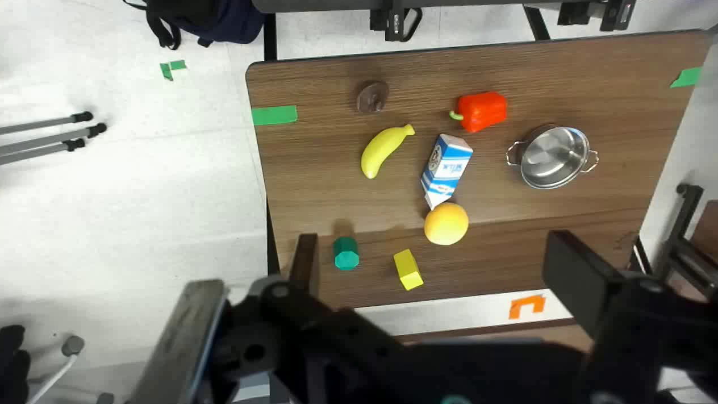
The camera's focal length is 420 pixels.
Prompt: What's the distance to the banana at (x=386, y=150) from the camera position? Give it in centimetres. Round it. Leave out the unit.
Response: 60

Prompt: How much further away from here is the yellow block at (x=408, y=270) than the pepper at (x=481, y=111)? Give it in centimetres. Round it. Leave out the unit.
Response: 13

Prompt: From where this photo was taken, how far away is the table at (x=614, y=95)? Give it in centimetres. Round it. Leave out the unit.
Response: 60

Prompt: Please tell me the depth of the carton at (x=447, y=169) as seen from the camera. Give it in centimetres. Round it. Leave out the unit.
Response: 61

